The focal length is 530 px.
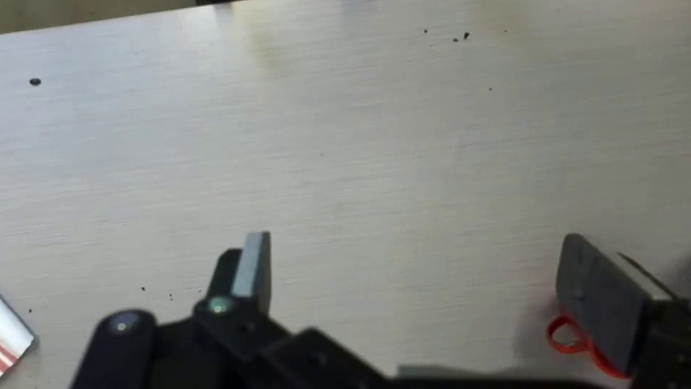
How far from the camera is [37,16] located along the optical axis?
1.330m

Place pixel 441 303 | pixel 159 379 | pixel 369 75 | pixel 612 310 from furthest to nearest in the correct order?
pixel 441 303 > pixel 369 75 > pixel 612 310 > pixel 159 379

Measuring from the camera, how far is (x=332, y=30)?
531mm

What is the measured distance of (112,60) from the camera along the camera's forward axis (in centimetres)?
53.2

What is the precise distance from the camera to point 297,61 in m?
0.537

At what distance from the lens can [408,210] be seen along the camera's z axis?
577 mm

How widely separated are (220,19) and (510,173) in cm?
34.0

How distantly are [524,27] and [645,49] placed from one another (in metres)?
0.122

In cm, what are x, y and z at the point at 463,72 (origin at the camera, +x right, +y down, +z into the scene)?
(11.9, -12.3, 54.4)

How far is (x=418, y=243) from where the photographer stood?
587 mm

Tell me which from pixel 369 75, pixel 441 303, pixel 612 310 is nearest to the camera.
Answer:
pixel 612 310

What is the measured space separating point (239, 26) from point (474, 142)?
0.886ft

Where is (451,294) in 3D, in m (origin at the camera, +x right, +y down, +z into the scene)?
(0.119, 0.113, 0.603)

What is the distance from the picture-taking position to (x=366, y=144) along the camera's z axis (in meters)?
0.558

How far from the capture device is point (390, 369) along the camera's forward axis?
2.050 ft

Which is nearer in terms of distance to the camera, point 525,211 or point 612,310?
point 612,310

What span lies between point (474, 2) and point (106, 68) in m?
0.379

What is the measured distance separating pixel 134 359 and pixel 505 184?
52.4cm

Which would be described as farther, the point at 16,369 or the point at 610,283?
the point at 16,369

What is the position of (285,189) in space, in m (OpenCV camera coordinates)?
(-0.066, -0.005, 0.568)

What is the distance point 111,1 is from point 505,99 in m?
1.159

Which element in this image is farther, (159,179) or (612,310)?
(159,179)

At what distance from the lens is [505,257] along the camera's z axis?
59.4cm
